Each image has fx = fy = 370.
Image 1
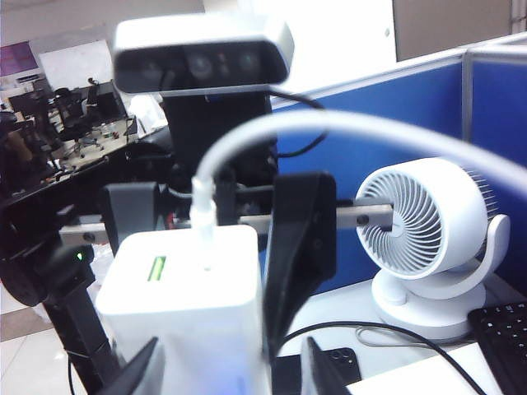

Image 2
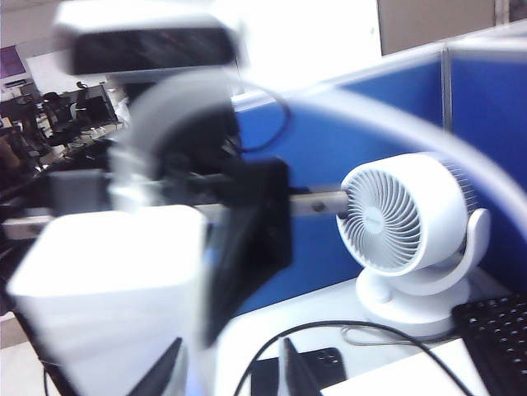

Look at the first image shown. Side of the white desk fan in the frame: right.
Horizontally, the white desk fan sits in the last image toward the right.
